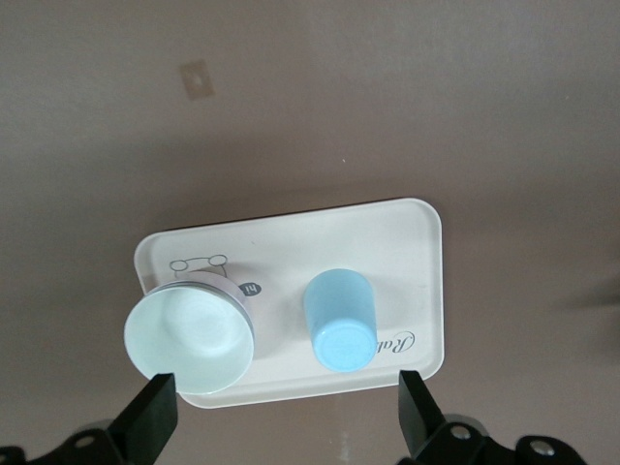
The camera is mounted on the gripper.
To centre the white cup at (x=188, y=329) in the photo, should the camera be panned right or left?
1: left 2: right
1

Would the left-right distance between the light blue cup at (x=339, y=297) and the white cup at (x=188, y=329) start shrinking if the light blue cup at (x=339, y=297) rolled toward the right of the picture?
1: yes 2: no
2

